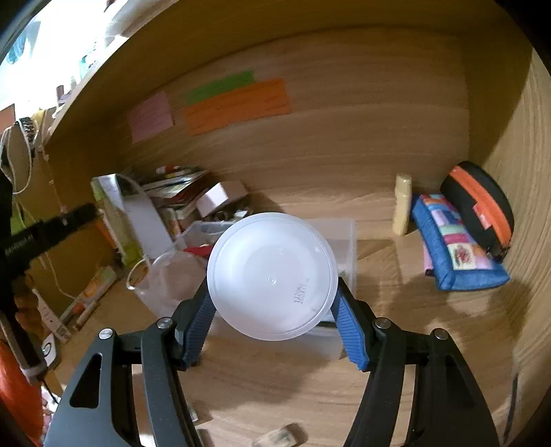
### What's the spatial distance between the spot at (336, 125) and the cream tube near (401, 202)?
A: 6.3 inches B: 4.1 inches C: 9.6 inches D: 2.7 inches
A

### Quick check: how far is the round white plastic lid near (272, 275) from the blue pouch near (454, 254)?
A: 8.9 inches B: 4.5 inches
A

### Which one is closer up, the spot at (336, 125) or the blue pouch near (454, 254)?
A: the spot at (336, 125) B: the blue pouch near (454, 254)
B

